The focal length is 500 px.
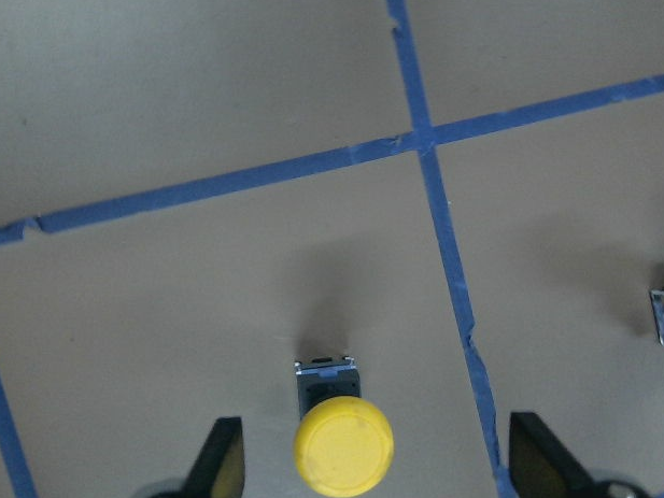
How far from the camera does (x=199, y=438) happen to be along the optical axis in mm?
287

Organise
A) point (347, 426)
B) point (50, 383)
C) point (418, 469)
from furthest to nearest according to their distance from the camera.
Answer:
point (418, 469) > point (50, 383) > point (347, 426)

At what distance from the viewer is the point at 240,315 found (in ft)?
0.94

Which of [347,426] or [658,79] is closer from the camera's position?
[347,426]

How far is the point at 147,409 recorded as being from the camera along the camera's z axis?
28.3 centimetres

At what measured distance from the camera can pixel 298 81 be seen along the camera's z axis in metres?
0.28

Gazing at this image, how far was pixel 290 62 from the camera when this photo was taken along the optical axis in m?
0.28

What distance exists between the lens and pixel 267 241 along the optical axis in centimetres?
28.5

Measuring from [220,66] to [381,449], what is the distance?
21.7 centimetres

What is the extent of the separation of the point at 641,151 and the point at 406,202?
150mm

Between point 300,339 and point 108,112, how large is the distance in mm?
166

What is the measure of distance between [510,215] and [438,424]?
132mm

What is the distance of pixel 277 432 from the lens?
291 mm

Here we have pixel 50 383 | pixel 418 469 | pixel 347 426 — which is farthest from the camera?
pixel 418 469

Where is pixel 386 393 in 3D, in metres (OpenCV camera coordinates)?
(0.032, 0.085, 0.294)

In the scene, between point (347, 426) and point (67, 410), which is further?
point (67, 410)

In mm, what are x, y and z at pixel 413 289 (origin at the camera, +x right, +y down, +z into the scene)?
(48, 24, 293)

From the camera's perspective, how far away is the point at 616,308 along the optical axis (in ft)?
1.00

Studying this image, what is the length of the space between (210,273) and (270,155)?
0.07m

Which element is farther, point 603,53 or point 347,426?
point 603,53

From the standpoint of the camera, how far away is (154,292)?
281mm

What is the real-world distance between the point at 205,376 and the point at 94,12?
0.693ft

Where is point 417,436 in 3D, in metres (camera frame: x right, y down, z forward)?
(0.051, 0.112, 0.297)
